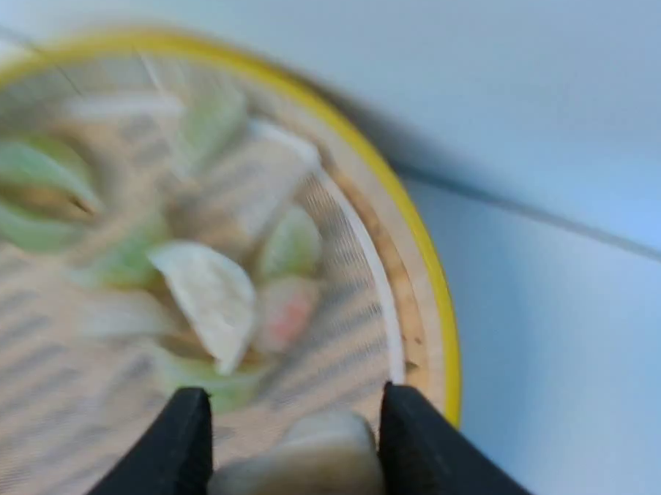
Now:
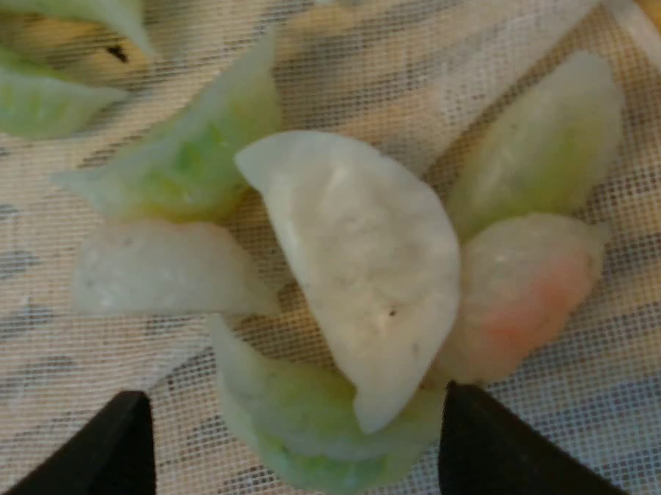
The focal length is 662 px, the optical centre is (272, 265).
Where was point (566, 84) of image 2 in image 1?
[297, 217]
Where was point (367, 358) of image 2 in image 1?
[216, 345]
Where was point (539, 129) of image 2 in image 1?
[286, 238]
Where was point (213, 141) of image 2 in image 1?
[139, 250]
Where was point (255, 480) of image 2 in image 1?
hidden
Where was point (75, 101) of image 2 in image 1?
[66, 234]
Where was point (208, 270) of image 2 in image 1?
[140, 312]
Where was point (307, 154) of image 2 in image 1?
[184, 254]
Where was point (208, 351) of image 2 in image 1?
[141, 357]
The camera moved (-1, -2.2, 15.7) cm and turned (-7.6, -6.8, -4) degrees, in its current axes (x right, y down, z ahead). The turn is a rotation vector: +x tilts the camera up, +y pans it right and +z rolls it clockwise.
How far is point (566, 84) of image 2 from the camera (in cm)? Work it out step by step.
In image 1: (297, 217)
Lens distortion: small
Corrected for the turn = (297, 217) rotated by (7.6, 6.8, 4) degrees = (384, 131)
Disparity in x = 384 - 566 = -182 px
Pixels from centre = 384 - 272 = 112 px
Depth = (focal length * move right - pixels from centre * move ahead) / disparity = (662 * (-1) - 112 * 15.7) / (-182) = (-662 - 1758.4) / (-182) = -2420.4 / (-182) = 13.3 cm
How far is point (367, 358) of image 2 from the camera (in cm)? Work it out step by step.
In image 1: (216, 345)
Lens distortion: small
Corrected for the turn = (216, 345) rotated by (7.6, 6.8, 4) degrees = (293, 255)
Disparity in y = 255 - 358 = -103 px
Pixels from centre = 255 - 265 = -10 px
Depth = (focal length * move down - pixels from centre * move ahead) / disparity = (662 * (-2.2) - (-10) * 15.7) / (-103) = (-1456.4 - (-157)) / (-103) = -1299.4 / (-103) = 12.6 cm
